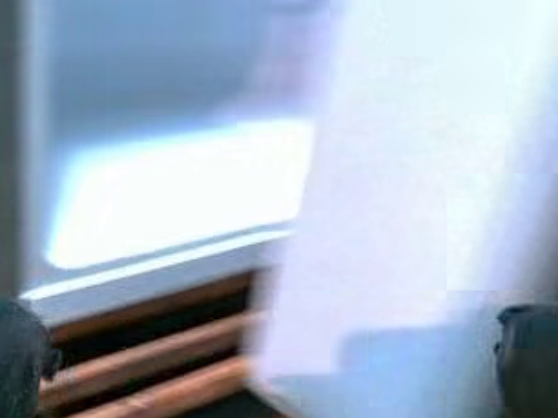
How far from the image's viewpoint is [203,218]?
0.436 meters

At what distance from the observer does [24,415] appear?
3.68 inches

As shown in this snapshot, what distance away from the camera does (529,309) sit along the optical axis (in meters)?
0.100

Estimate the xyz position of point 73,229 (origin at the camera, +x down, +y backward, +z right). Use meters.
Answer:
(0.011, -0.389, -0.110)

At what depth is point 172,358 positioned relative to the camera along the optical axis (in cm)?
35.9

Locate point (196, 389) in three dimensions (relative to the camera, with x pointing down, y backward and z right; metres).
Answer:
(0.092, -0.370, -0.043)

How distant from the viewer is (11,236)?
327 mm

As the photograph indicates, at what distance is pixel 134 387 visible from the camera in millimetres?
356

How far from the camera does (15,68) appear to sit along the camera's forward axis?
0.292 m

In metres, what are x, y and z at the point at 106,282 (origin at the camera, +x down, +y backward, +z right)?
(0.038, -0.376, -0.090)

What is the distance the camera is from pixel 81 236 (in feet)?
1.267

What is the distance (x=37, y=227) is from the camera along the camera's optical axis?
1.104 ft
